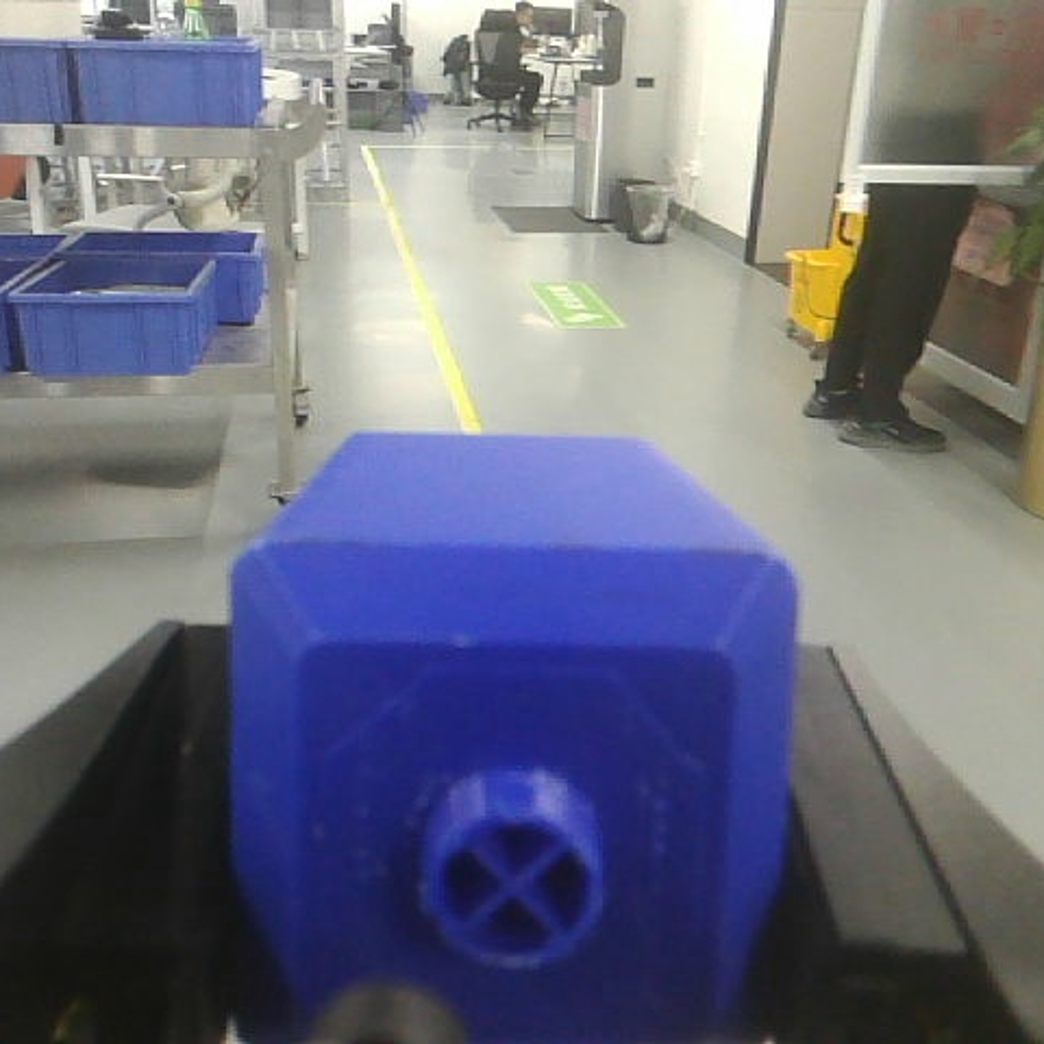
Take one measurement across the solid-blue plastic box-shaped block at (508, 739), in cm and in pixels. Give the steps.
Real size ≈ 4.2 cm
Endpoints: (233, 739), (788, 739)
Size in pixels = 788 - 233 = 555 px
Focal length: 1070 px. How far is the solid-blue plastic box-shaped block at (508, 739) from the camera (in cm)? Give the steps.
Distance from the camera = focal length * real size / size in pixels = 1070 * 4.2 / 555 = 8.1 cm
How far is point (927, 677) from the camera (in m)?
1.88
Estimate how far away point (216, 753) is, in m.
0.10
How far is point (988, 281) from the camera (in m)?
2.94
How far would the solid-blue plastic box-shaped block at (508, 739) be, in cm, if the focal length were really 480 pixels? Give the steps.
Distance from the camera = focal length * real size / size in pixels = 480 * 4.2 / 555 = 3.6 cm
